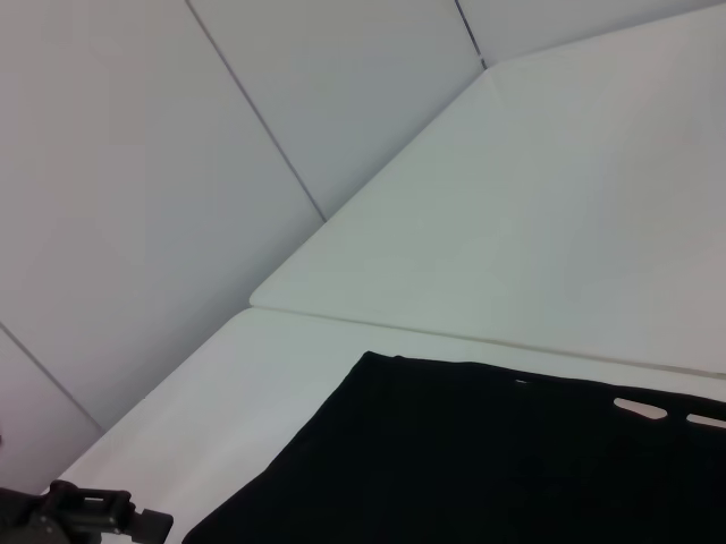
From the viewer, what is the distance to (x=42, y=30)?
2.484 feet

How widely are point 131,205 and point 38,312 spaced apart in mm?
163

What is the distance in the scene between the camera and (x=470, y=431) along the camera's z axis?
47.0 cm

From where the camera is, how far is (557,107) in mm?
877

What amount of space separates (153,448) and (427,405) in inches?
12.68

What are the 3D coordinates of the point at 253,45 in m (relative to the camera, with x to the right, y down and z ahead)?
(-0.151, -0.298, 0.902)

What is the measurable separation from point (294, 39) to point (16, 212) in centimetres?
41.6

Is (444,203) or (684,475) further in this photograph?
(444,203)

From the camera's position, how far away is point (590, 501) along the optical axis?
380 mm

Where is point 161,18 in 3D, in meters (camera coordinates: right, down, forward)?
(-0.248, -0.305, 0.828)

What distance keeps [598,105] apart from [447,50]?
356 millimetres

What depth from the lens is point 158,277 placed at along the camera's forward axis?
875mm

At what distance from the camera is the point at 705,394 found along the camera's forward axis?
406mm

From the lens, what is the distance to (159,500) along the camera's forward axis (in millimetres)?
609

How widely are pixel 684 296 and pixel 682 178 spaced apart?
164 mm

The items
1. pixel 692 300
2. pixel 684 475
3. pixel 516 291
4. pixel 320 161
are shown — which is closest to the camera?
pixel 684 475

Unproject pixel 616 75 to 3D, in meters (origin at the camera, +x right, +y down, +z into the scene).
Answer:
(0.306, -0.247, 0.860)

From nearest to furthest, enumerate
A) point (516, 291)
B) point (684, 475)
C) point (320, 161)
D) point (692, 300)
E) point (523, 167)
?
point (684, 475)
point (692, 300)
point (516, 291)
point (523, 167)
point (320, 161)

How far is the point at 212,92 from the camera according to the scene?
2.882ft

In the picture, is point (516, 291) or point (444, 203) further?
point (444, 203)

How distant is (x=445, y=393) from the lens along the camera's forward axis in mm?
516

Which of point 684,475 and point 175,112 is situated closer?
point 684,475

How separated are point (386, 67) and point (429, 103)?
10.1 cm
